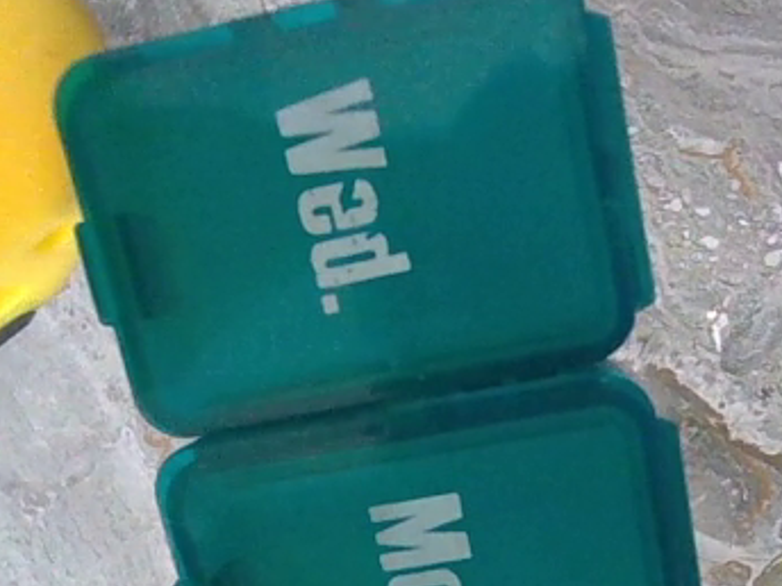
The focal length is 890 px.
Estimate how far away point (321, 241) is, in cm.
6.3
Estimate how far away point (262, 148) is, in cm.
6.2
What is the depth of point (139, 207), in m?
0.064
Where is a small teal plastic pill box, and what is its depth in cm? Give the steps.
Location: (360, 196)
Endpoints: (80, 244), (628, 148)
Size in the image = sqrt((628 - 80)^2 + (244 - 148)^2) = 556 px
Real size ≈ 4.1 cm
Depth = focal length * real size / size in the image = 890 * 4.1 / 556 = 6.6 cm
